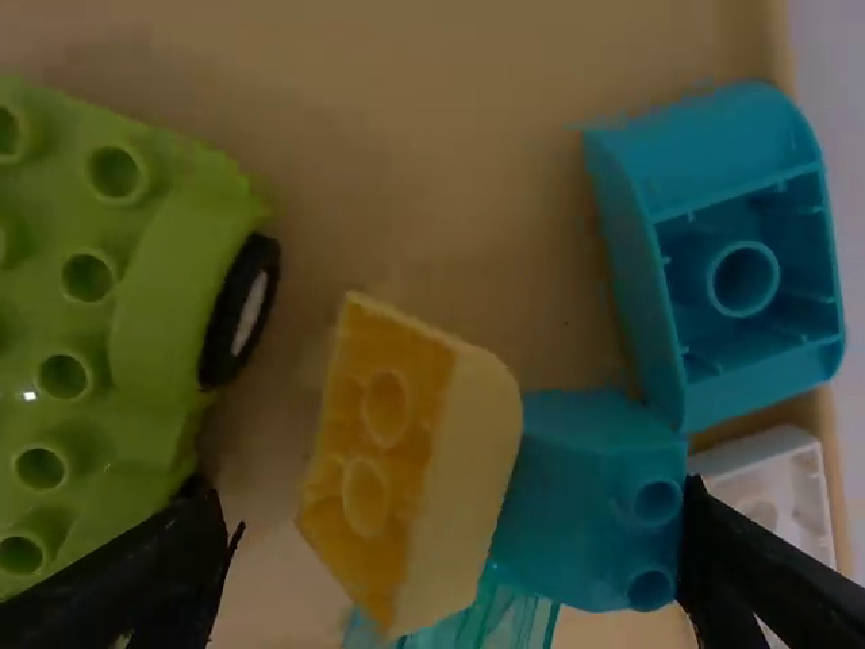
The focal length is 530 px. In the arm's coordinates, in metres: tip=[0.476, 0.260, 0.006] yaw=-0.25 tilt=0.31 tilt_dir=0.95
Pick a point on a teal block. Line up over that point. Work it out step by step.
Teal block: pixel (591, 507)
Spot straight below the gripper: (446, 521)
Offset right in the image ≈ 0.024 m
Offset up in the image ≈ 0.004 m
Image right, in the arm's axes = (cos(yaw), sin(yaw)) = (cos(-0.25), sin(-0.25)) = (0.969, -0.247)
Image up, in the arm's axes = (-sin(yaw), cos(yaw)) = (0.247, 0.969)
Move = offset right × image right + offset up × image up = 0.024 × (0.969, -0.247) + 0.004 × (0.247, 0.969) = (0.024, -0.002) m
Target = tip + move = (0.476, 0.260) + (0.024, -0.002) = (0.500, 0.258) m
Length of the move = √(0.024² + (-0.002)²) = 0.024 m
Lined up before the move (within 0.02 m)? 0.024 ≥ 0.02, so no
